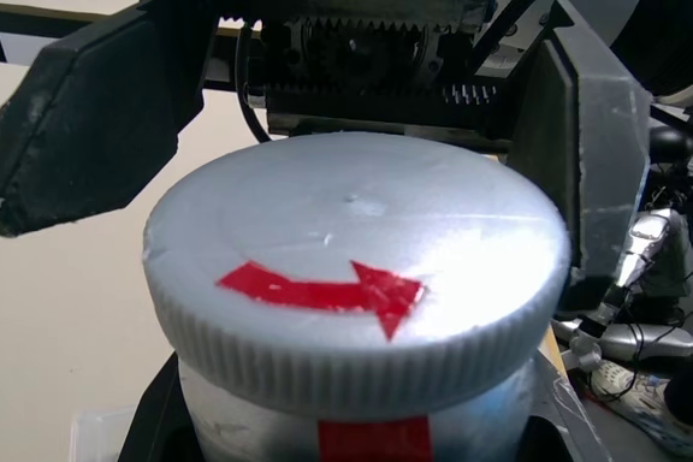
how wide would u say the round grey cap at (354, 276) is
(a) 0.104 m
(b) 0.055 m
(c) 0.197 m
(b) 0.055 m

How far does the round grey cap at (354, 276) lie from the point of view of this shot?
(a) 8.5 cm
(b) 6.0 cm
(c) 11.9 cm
(b) 6.0 cm

